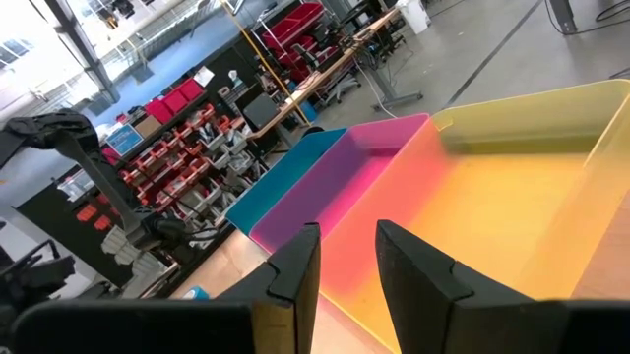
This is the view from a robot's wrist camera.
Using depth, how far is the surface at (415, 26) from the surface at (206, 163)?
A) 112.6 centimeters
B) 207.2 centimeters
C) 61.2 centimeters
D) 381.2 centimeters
D

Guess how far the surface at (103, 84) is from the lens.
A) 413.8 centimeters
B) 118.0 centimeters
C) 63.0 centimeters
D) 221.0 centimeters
A

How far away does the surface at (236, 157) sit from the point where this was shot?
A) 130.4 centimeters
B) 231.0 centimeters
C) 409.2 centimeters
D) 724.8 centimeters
B

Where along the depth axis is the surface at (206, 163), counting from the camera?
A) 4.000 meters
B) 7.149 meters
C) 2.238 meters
C

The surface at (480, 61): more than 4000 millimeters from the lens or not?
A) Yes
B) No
B

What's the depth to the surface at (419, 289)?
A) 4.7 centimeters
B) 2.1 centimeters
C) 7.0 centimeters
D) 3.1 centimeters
C

